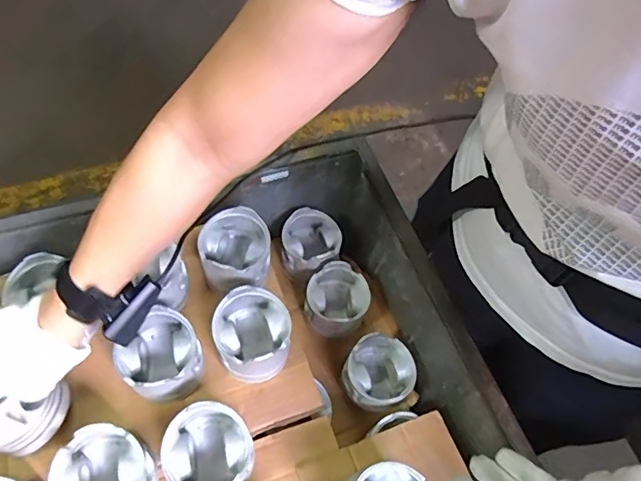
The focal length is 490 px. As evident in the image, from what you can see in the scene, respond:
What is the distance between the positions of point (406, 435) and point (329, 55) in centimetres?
48.0

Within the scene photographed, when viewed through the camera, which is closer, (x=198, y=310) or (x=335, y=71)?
(x=335, y=71)

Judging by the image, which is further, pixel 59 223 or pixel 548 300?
pixel 59 223

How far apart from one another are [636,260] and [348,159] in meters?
0.449

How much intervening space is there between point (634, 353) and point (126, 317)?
0.444 metres

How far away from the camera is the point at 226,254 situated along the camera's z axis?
0.661 meters

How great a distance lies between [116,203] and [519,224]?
1.061 ft

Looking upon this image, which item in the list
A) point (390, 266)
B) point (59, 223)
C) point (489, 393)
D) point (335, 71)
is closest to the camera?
point (335, 71)

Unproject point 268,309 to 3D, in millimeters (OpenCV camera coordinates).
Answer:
(-64, 84, 598)

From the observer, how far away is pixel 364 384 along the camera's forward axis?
65.8cm

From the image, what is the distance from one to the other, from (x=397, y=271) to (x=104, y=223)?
408 millimetres

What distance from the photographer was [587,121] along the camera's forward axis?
23.5 centimetres

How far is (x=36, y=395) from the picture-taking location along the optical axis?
0.484m

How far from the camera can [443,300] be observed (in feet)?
2.002

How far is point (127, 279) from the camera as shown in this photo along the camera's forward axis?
44.4 centimetres

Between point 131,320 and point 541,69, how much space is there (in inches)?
16.12

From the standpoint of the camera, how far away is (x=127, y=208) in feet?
1.290

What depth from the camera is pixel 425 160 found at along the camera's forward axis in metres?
1.576

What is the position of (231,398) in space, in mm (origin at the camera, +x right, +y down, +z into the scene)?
(-112, 198, 610)

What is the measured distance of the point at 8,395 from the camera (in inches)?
18.84

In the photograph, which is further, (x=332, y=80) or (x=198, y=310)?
(x=198, y=310)

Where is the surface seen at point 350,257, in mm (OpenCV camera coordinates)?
(50, 29, 822)

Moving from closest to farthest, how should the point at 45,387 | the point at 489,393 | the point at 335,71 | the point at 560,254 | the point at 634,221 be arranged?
the point at 634,221, the point at 335,71, the point at 560,254, the point at 45,387, the point at 489,393
